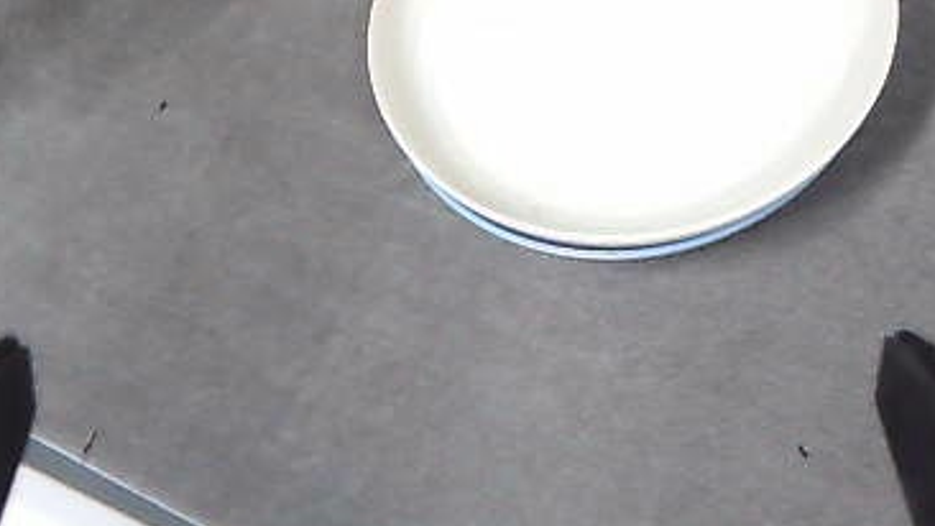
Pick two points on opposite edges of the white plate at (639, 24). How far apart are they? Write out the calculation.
Actual size ≈ 21.4 cm
Edges: (369, 33), (895, 33)
Size in pixels = 895 - 369 = 526 px
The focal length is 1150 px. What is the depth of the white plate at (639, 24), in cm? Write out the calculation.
Depth = focal length * actual size / size in pixels = 1150 * 21.4 / 526 = 46.8 cm
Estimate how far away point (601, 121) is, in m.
0.469
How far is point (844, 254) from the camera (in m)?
0.422
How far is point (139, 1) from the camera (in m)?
0.581
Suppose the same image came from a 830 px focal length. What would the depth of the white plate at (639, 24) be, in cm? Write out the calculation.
Depth = focal length * actual size / size in pixels = 830 * 21.4 / 526 = 33.8 cm
